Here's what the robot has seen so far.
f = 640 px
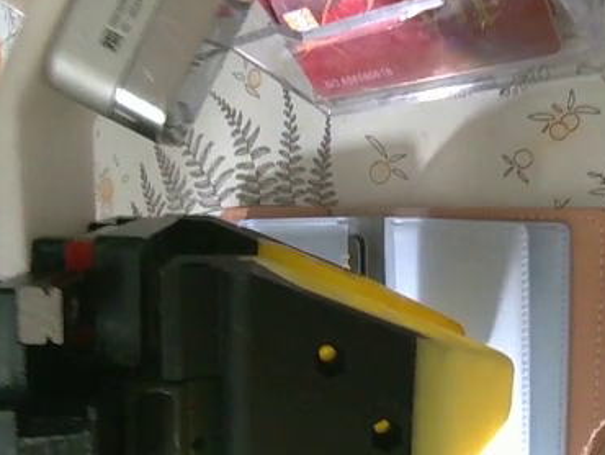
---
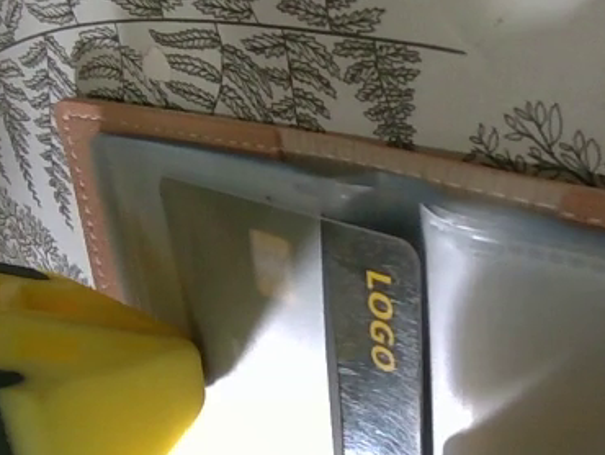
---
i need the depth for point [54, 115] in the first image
The range from the camera to point [54, 115] in the first image is 0.125 meters.
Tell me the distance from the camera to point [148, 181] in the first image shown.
The camera is separated from point [148, 181] in the first image shown by 0.318 meters.
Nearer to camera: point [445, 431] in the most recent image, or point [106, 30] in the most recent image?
Point [445, 431] in the most recent image and point [106, 30] in the most recent image differ in depth, and the closer of them is point [445, 431] in the most recent image.
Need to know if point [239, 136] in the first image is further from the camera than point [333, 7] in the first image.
yep
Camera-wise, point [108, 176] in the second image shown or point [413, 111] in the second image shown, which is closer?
Between point [108, 176] in the second image shown and point [413, 111] in the second image shown, the lens is nearest to point [413, 111] in the second image shown.
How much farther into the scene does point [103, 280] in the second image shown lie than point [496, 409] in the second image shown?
Depth-wise, point [103, 280] in the second image shown exceeds point [496, 409] in the second image shown by 0.068 meters.
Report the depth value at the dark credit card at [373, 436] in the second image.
The distance between the camera and the dark credit card at [373, 436] in the second image comes out to 0.097 meters.
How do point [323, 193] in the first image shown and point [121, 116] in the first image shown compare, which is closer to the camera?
For point [323, 193] in the first image shown versus point [121, 116] in the first image shown, closer to the camera is point [121, 116] in the first image shown.
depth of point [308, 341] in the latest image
Along the camera's viewing axis, point [308, 341] in the latest image is 0.100 meters out.
